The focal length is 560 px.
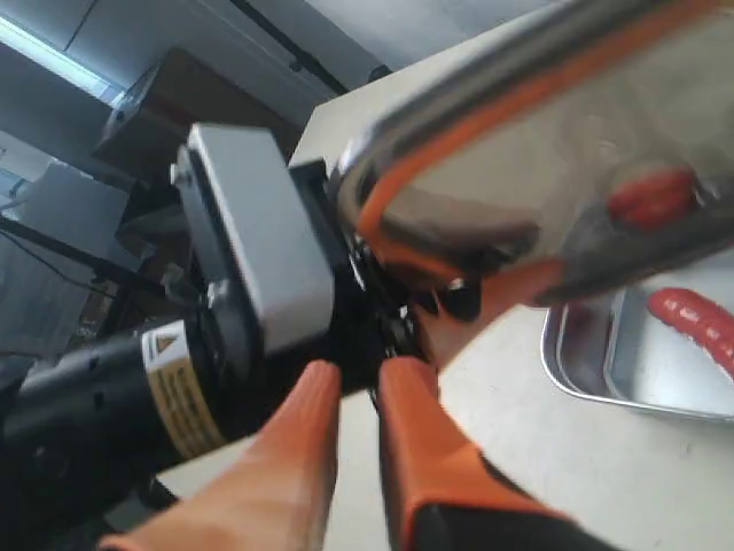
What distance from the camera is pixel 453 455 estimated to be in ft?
0.266

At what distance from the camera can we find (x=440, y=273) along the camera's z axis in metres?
0.188

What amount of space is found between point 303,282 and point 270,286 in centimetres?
1.0

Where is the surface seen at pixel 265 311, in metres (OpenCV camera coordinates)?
(-0.029, 0.017, 0.163)

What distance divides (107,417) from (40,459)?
0.074ft

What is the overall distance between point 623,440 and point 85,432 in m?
0.331

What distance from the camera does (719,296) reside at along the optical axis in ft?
1.219

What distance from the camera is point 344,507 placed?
544 mm

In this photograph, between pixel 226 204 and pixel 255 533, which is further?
pixel 226 204

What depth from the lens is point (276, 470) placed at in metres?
0.076

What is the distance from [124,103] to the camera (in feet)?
6.699

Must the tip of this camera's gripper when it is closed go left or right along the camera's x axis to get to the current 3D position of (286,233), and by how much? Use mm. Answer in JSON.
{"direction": "left", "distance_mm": 25}

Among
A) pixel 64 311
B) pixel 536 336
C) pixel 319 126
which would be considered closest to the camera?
pixel 536 336

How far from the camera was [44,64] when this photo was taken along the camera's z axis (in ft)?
7.108

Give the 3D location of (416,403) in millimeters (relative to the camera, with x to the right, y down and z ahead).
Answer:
(9, 26, 96)

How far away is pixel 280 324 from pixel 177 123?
1781 mm

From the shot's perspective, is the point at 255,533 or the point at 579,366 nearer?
the point at 255,533

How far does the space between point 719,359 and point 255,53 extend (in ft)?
5.423

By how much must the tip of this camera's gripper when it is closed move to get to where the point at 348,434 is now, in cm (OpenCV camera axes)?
(-1.7, 15.8, 47.1)

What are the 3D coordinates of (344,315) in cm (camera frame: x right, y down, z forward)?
(-0.7, 2.2, 19.4)

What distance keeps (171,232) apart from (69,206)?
13.56 inches

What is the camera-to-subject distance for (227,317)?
0.566 feet

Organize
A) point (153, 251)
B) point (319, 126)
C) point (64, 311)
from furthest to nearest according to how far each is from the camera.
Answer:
point (153, 251) → point (64, 311) → point (319, 126)

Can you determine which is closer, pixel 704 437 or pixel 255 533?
pixel 255 533

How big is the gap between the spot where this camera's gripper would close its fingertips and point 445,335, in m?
0.086

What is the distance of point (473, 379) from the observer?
49.8 centimetres

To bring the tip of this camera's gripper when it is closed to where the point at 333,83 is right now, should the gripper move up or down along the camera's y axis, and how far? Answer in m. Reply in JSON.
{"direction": "up", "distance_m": 0.363}
